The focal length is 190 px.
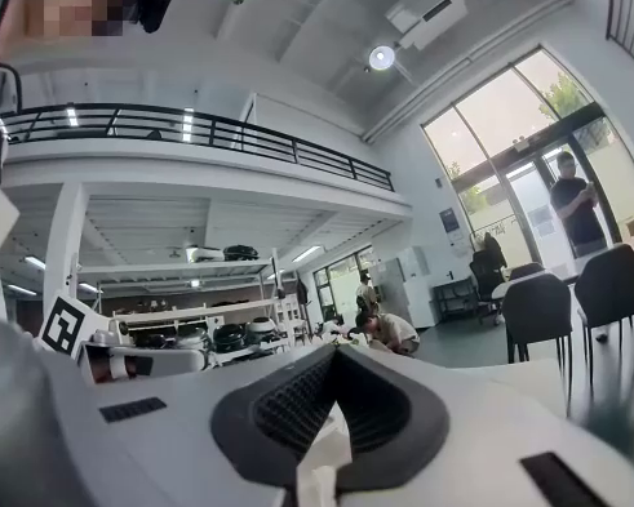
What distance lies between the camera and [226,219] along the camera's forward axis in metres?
3.130

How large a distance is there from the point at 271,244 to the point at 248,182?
101.74 inches

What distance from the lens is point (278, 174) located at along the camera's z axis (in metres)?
2.404

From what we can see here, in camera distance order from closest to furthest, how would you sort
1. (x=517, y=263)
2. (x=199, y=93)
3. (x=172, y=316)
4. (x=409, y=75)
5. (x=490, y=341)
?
(x=172, y=316) → (x=490, y=341) → (x=517, y=263) → (x=409, y=75) → (x=199, y=93)

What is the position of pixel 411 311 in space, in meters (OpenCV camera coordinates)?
(1.962, 1.243, 3.717)

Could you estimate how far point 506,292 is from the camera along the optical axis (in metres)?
0.840

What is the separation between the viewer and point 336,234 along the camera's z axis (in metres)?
5.032

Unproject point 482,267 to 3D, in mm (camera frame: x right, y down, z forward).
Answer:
(2773, 257, 2609)

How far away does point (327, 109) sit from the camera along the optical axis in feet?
13.423

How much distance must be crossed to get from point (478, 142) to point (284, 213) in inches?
163.92

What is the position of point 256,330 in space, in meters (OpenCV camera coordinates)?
(-0.640, 0.802, 1.941)

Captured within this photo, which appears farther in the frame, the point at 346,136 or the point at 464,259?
the point at 346,136

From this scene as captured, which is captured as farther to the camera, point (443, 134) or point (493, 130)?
point (443, 134)

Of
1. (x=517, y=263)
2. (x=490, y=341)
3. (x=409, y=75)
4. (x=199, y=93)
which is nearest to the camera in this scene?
(x=490, y=341)

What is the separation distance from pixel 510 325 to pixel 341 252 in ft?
17.371

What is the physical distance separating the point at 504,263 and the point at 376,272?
2.744 m

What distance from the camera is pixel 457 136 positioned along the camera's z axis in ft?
10.445

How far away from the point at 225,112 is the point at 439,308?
6.899 metres

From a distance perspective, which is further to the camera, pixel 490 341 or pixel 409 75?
pixel 409 75

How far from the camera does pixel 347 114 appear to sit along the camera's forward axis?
4449 mm

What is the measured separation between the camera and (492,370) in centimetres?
30.2

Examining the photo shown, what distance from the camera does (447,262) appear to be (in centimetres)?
343.4

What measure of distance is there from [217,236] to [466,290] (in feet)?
16.037
